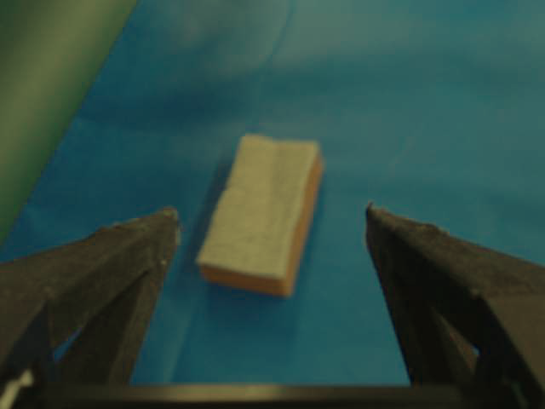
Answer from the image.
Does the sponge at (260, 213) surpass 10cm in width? Nope.
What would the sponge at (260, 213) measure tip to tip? 11.0cm end to end.
